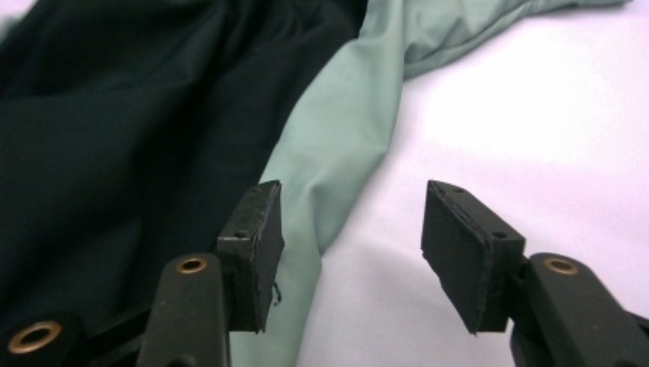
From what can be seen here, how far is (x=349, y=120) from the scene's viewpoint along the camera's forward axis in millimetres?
139

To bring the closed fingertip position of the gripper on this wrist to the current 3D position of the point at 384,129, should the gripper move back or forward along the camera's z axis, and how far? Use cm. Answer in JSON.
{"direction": "forward", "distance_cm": 2.5}

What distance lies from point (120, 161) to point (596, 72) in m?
0.249

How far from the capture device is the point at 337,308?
12.5 cm

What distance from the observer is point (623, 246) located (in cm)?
13.2

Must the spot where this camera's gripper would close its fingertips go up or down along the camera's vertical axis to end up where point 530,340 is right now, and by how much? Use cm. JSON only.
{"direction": "down", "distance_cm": 2.3}

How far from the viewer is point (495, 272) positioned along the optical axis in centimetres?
6.8

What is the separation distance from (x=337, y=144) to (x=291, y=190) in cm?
2.8

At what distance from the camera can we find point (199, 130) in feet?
0.512

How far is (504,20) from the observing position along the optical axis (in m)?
0.207

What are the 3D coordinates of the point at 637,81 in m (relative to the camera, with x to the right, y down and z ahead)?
(0.173, -0.056, 0.182)

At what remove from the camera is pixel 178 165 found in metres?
0.142

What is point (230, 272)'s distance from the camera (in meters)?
0.067

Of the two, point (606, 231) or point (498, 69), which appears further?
point (498, 69)

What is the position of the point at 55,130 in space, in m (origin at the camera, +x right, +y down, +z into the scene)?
(-0.121, -0.024, 0.150)

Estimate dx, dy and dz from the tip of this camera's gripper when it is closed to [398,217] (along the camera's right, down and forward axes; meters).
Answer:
(0.023, 0.008, 0.029)

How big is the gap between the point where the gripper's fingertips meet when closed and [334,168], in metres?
0.016

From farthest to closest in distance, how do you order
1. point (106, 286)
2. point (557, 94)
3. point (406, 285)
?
point (557, 94), point (406, 285), point (106, 286)

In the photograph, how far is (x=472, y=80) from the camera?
7.31 inches

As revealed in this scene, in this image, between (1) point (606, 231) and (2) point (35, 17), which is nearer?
(1) point (606, 231)

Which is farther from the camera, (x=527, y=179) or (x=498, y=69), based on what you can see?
(x=498, y=69)

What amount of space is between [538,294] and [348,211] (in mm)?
76

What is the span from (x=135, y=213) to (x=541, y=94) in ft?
0.675

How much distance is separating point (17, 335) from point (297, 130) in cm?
10.4

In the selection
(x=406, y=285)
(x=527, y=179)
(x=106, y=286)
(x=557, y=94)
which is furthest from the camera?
(x=557, y=94)

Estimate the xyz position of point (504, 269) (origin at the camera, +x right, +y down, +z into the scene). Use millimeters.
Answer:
(37, 18, 68)

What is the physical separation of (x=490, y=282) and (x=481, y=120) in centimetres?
12.3
